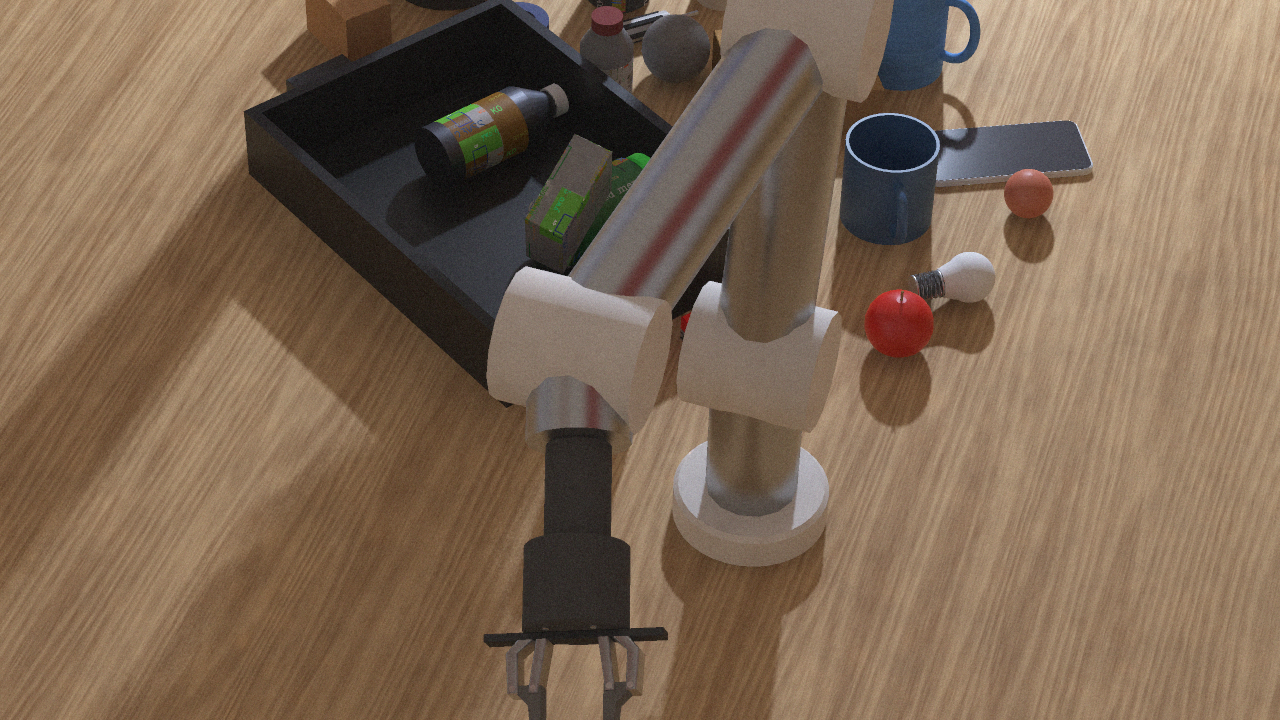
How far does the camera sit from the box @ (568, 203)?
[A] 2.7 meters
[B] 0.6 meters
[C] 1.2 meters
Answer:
A
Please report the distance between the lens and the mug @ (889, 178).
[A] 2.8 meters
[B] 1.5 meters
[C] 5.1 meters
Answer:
A
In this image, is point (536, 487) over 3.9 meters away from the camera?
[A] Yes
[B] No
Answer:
B
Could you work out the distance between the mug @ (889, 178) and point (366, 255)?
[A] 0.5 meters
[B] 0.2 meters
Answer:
A
